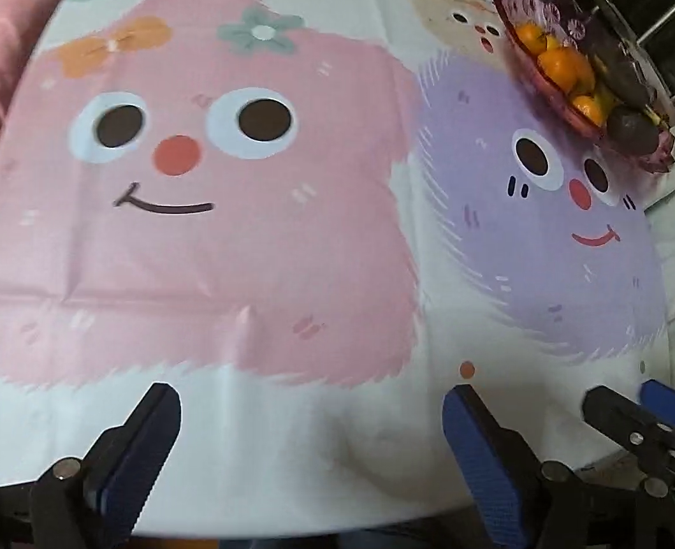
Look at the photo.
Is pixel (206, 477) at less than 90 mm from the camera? no
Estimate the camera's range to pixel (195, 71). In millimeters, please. 272 mm
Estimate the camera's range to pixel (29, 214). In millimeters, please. 215 mm
